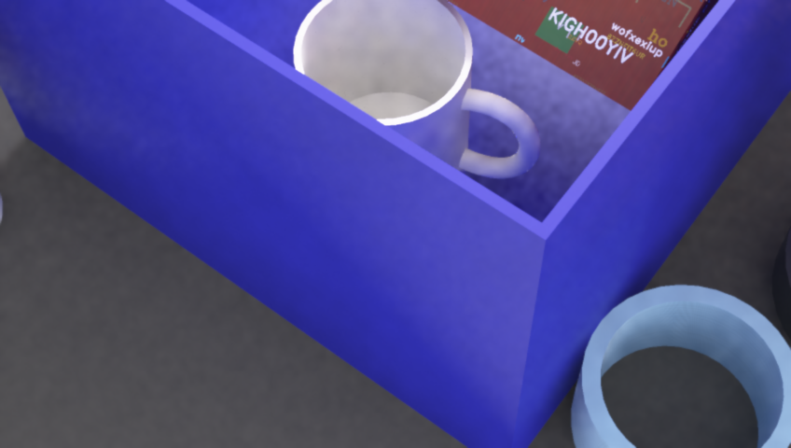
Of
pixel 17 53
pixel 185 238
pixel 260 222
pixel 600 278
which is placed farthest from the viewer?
pixel 185 238

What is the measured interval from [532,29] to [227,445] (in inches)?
9.02

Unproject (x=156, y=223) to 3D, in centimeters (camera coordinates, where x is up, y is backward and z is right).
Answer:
(0.0, -64.2, -11.6)

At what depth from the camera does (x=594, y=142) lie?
2.178 ft

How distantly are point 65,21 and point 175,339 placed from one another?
17.2cm

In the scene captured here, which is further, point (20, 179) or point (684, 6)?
point (20, 179)

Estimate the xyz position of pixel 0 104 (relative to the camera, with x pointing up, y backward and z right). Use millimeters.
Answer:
(62, -687, -205)

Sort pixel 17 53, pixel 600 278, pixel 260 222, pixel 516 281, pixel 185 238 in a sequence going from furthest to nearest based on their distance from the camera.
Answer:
1. pixel 185 238
2. pixel 17 53
3. pixel 260 222
4. pixel 600 278
5. pixel 516 281

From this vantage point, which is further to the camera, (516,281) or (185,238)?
(185,238)

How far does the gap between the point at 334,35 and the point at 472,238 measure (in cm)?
22.4

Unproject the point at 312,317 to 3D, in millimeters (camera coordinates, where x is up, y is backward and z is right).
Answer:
(-42, -595, -38)

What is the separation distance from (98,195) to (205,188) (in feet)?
0.407

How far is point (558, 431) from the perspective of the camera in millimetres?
594

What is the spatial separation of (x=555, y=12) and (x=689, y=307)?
5.54 inches

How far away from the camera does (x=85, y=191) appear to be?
2.165ft

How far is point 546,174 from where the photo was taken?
2.150 ft

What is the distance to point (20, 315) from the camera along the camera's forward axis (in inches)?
24.70

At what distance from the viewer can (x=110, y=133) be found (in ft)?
1.909

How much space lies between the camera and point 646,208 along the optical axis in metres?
0.510

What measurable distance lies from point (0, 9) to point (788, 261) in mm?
362

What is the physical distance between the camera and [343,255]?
0.510 meters

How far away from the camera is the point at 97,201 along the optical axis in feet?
2.156

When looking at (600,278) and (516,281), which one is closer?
(516,281)
